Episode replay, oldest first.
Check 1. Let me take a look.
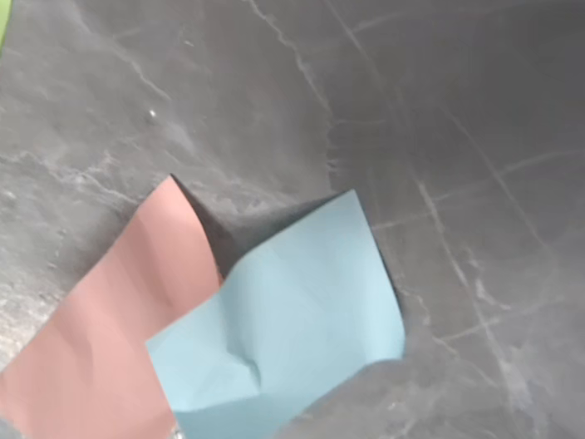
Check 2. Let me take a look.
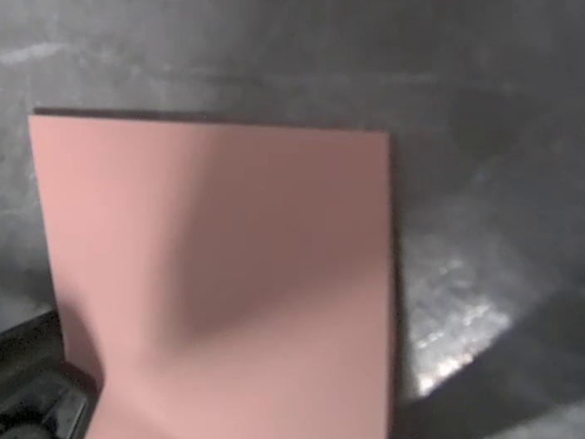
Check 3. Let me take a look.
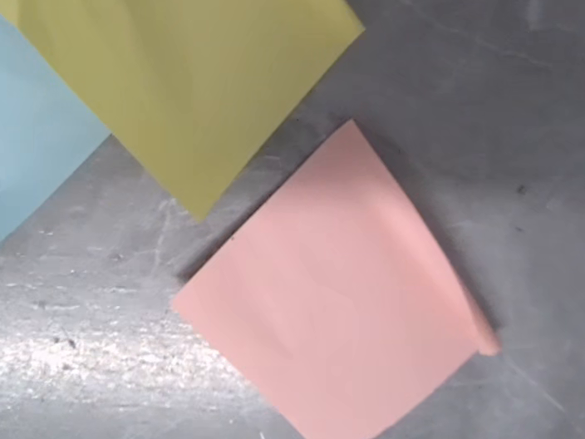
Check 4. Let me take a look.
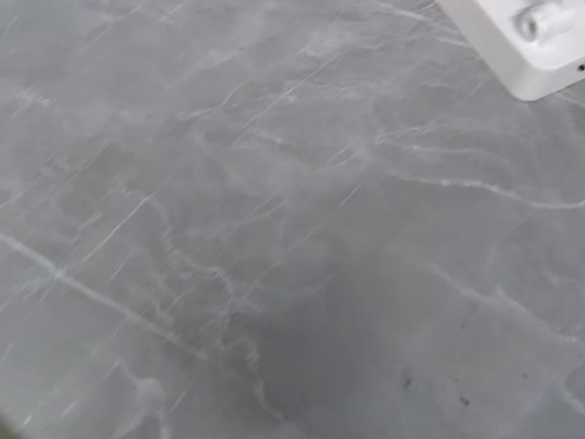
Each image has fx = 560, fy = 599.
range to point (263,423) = 0.21 meters
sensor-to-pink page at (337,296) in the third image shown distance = 0.17 meters
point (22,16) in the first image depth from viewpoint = 0.15 meters
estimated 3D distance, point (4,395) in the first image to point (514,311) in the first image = 0.15 meters
